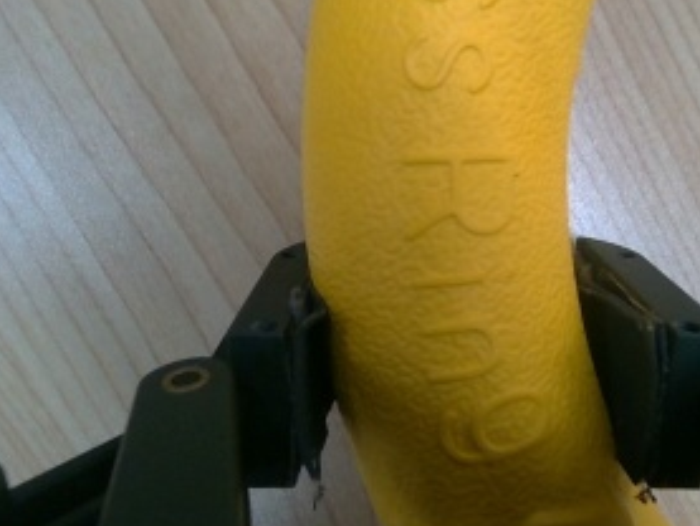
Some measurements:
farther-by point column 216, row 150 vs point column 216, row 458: 0.054 m
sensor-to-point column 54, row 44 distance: 0.112 m
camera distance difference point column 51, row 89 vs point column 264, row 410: 0.043 m
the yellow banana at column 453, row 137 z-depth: 0.057 m
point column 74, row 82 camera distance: 0.112 m
